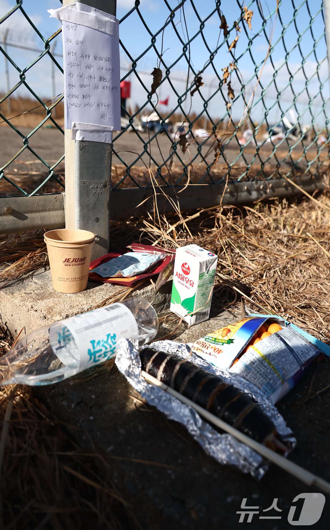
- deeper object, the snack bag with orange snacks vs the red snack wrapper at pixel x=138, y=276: The red snack wrapper.
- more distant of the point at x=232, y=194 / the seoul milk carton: The point at x=232, y=194.
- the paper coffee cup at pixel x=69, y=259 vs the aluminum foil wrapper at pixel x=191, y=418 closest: The aluminum foil wrapper.
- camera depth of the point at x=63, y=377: 51 cm.
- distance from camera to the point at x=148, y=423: 47 cm.
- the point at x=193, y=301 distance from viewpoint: 61 cm.
